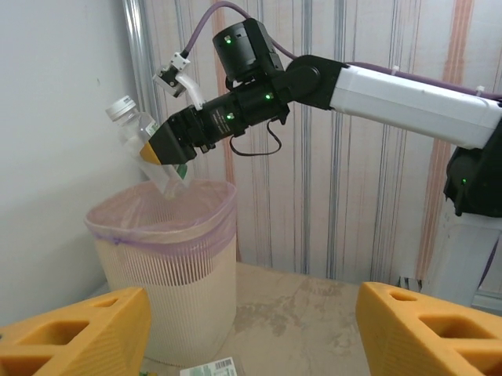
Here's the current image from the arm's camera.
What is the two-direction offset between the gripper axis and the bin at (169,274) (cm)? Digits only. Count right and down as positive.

(-12.8, 26.9)

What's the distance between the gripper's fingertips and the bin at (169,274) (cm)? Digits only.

42.7

